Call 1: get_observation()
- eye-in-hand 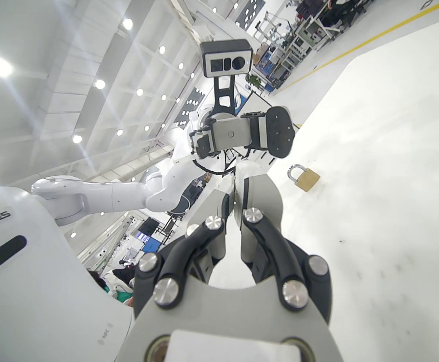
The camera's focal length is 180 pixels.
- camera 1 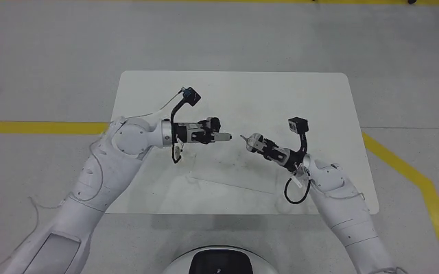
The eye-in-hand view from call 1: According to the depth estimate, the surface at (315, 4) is 121.3 inches from the camera.
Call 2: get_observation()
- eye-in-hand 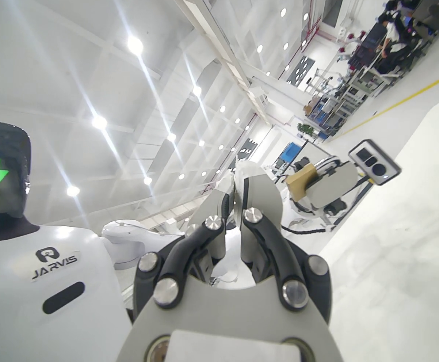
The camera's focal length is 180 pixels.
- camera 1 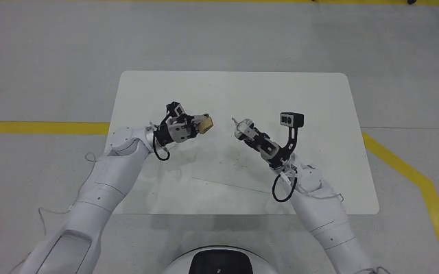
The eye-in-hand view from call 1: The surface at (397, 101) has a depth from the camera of 10.7 inches.
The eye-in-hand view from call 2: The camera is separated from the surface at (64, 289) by 11.9 inches.
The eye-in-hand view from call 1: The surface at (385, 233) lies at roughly 7.4 inches from the camera.
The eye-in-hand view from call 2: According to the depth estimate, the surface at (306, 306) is 2.7 inches from the camera.
